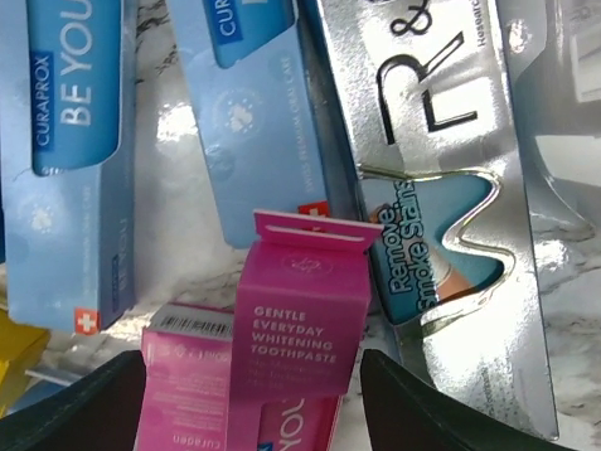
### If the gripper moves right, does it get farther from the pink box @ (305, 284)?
no

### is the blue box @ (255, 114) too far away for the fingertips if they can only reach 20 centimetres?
no

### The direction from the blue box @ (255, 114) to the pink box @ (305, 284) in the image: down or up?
down

